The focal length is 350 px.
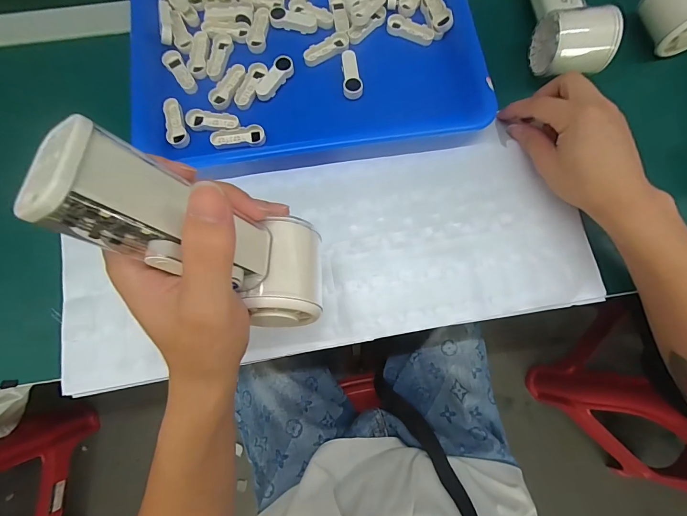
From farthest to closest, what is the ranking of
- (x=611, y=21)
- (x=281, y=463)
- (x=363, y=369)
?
1. (x=363, y=369)
2. (x=281, y=463)
3. (x=611, y=21)

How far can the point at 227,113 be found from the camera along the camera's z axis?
0.332 m

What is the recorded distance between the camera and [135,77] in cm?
33.0

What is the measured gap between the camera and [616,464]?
2.987 feet

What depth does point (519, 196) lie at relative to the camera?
1.062 feet

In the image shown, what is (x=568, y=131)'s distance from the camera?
280mm

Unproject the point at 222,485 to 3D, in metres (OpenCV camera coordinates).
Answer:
(-0.079, 0.149, 0.227)

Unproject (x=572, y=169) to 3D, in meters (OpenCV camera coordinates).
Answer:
(0.185, -0.072, 0.279)

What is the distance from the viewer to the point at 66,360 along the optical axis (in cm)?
29.9

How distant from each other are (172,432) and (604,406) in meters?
0.975

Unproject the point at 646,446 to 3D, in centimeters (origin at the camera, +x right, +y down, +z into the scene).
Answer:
(79.0, 49.1, 89.9)

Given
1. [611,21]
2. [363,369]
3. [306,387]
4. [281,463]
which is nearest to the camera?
[611,21]

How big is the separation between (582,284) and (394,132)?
230 millimetres

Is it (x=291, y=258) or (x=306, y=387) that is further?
(x=306, y=387)

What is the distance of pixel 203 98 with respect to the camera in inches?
13.72

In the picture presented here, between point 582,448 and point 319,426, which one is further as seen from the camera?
point 582,448

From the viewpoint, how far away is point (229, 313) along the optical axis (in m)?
0.156

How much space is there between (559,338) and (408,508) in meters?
0.806

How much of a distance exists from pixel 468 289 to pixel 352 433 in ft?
0.846

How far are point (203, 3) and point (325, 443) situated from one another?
0.520m

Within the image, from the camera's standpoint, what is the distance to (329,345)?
29.9cm

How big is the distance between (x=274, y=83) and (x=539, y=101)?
0.804 feet

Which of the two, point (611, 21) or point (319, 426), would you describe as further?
point (319, 426)
